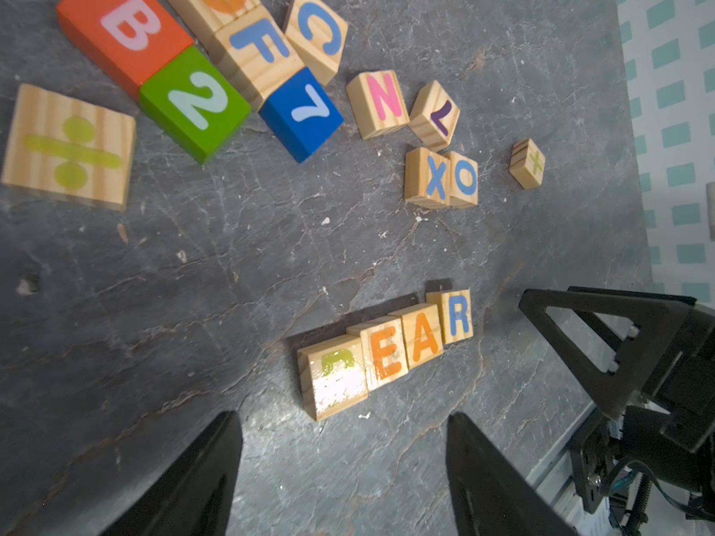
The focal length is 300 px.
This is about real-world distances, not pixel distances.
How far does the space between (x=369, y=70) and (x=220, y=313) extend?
160mm

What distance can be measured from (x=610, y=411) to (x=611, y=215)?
1.113ft

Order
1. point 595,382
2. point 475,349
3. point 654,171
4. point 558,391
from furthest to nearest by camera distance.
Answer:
point 654,171
point 558,391
point 475,349
point 595,382

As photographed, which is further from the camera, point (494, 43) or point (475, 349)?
point (494, 43)

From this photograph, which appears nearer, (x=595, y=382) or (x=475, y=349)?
(x=595, y=382)

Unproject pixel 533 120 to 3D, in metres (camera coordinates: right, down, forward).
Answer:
(0.174, -0.138, 0.307)

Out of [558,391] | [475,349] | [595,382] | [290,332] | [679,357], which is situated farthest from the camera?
[558,391]

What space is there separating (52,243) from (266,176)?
8.4 centimetres

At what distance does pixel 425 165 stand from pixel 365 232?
0.056m

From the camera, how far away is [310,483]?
0.150 metres

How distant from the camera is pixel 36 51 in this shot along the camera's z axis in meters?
0.096

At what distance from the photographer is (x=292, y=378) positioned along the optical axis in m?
0.147

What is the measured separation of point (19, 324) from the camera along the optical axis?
9.2 cm

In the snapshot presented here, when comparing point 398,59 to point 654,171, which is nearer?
point 398,59

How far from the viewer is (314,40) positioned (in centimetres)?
14.6

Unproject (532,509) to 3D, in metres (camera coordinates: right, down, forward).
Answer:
(0.035, 0.045, 0.063)

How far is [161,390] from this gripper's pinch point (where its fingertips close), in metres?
0.074

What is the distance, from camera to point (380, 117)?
16.9 centimetres

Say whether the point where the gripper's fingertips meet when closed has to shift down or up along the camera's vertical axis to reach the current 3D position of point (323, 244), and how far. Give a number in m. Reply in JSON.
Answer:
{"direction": "up", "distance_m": 0.061}

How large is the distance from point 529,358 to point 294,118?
0.269m

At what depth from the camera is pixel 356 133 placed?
0.580 ft

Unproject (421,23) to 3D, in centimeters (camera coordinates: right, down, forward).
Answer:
(4.5, -16.6, 21.5)

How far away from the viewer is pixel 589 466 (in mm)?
309

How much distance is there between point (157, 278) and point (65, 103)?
61mm

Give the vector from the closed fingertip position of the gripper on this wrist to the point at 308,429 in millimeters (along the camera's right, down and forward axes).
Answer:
(-19, 27, 54)

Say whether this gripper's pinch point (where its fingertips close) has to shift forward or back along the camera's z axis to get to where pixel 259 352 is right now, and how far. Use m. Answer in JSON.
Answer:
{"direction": "forward", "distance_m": 0.041}

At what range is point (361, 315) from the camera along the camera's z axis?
172 millimetres
